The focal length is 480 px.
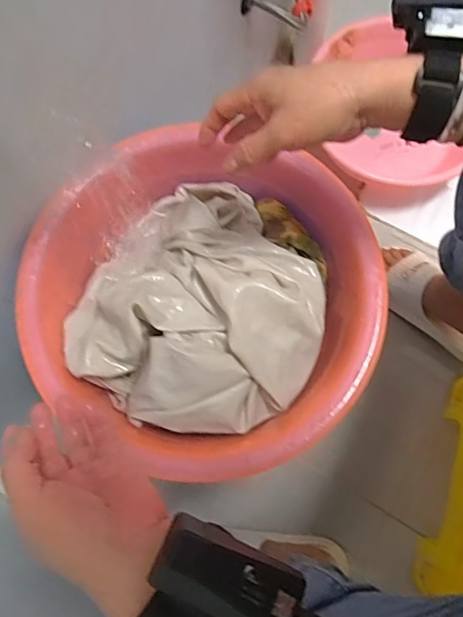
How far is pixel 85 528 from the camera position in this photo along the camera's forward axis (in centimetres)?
25.4

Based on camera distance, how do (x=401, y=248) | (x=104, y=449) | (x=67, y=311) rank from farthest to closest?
(x=401, y=248) → (x=67, y=311) → (x=104, y=449)

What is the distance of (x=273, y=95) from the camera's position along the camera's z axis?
1.063ft

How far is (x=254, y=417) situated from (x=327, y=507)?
0.31 metres

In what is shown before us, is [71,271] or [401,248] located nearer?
[71,271]

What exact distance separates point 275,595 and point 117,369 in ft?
0.95

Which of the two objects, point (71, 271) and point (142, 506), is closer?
point (142, 506)

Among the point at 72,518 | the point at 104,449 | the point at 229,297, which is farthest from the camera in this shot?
the point at 229,297

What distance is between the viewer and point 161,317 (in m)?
0.46

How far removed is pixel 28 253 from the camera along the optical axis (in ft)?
1.56

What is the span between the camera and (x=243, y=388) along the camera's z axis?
0.47 meters

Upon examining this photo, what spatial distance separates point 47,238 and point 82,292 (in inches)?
3.23

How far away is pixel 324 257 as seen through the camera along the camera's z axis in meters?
0.53

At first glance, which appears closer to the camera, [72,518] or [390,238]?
[72,518]

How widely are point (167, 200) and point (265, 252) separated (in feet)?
0.47

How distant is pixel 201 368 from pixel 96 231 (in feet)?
0.66

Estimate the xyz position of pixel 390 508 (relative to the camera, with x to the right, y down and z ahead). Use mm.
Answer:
(230, 289, 700)

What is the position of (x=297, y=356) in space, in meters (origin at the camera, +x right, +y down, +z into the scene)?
(0.065, 0.047, 0.472)

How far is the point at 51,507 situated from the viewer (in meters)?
0.26

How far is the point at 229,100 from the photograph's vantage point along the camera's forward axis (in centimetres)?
35.0

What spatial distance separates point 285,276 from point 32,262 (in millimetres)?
248

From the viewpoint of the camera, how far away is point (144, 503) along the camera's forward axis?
0.27 m

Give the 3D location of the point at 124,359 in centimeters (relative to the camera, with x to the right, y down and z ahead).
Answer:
(-10.0, 4.8, 45.6)
